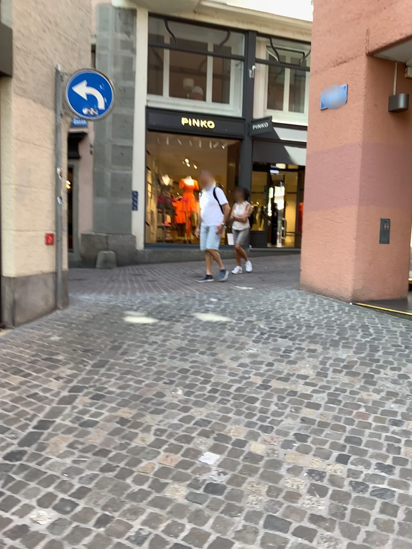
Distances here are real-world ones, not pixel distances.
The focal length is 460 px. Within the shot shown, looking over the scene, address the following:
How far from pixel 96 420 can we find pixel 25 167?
3.07 m

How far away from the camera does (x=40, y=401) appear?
3.05 metres

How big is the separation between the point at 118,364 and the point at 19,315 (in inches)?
64.6

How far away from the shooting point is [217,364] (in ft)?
11.9

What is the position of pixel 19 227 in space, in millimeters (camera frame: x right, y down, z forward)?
(-1902, -462, 4672)

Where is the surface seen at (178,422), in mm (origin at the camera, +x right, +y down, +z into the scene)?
(-171, 892, 2746)

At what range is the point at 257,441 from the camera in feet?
8.25

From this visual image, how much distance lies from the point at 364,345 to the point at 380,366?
48 cm

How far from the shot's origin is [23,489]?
86.1 inches

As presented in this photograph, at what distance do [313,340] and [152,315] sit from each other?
5.79 ft

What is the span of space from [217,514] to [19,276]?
11.5 ft

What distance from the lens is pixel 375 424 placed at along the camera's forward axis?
8.71 feet

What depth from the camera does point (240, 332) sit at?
4.39 m

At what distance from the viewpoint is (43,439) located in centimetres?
259

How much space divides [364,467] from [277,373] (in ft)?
4.00

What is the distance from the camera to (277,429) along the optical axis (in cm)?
264

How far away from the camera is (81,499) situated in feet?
6.88

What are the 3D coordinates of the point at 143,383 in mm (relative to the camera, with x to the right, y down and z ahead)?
(-451, 795, 3297)
